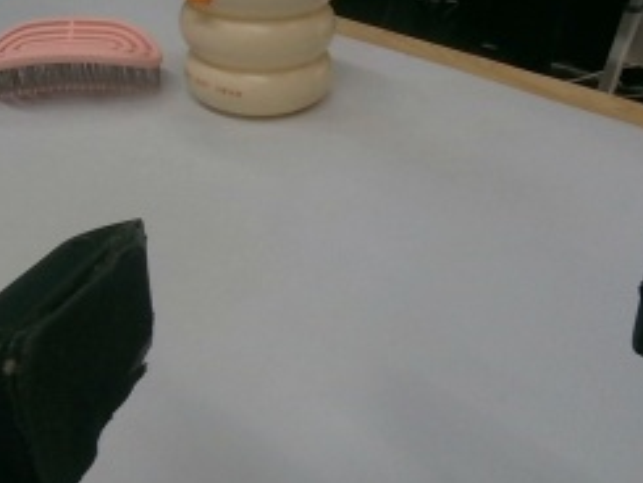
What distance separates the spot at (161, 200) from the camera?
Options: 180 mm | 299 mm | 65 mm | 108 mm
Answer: 299 mm
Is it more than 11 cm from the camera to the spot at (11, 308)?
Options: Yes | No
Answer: No
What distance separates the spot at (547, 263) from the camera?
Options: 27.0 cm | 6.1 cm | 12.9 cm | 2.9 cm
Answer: 27.0 cm
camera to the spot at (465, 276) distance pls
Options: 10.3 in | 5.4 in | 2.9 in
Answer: 10.3 in
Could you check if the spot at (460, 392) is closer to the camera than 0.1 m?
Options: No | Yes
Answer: No
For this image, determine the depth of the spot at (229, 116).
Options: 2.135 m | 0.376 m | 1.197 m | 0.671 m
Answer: 0.376 m
